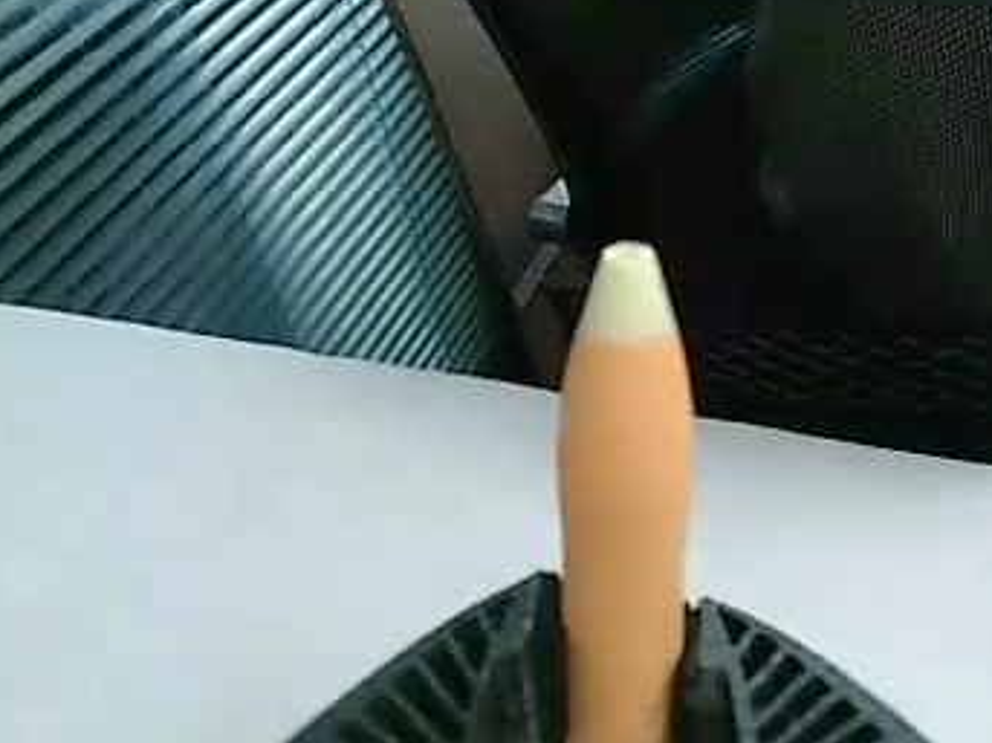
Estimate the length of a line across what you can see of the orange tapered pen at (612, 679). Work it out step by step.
Physical span ~ 1.0 cm
Edge pixels: (569, 677), (673, 682)
Span in the image = sqrt((673 - 569)**2 + (682 - 677)**2) = 104 px
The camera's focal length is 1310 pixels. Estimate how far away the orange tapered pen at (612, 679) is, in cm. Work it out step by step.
Distance = focal length * physical span / span in the image = 1310 * 1.0 / 104 = 12.6 cm
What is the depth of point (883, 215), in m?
0.660
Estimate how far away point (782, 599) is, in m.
0.458
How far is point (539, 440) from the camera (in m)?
0.527
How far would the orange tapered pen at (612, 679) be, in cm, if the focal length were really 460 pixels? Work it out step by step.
Distance = focal length * physical span / span in the image = 460 * 1.0 / 104 = 4.4 cm
